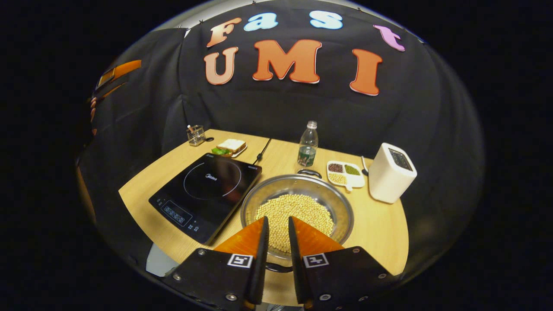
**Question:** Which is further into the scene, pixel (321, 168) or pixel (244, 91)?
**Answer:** pixel (244, 91)

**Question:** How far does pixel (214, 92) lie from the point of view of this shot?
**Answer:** 0.670 m

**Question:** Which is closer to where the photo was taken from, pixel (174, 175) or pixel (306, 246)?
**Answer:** pixel (306, 246)

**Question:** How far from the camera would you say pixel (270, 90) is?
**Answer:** 0.621 m

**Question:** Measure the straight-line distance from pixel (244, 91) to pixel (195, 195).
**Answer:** 0.621 m

